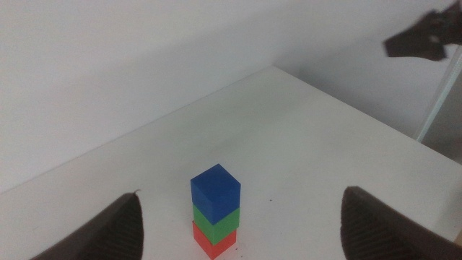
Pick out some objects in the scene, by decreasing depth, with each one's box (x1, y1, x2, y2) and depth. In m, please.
- red cube: [193, 222, 237, 260]; 0.519 m
- green cube: [193, 205, 240, 246]; 0.465 m
- blue cube: [191, 164, 240, 225]; 0.427 m

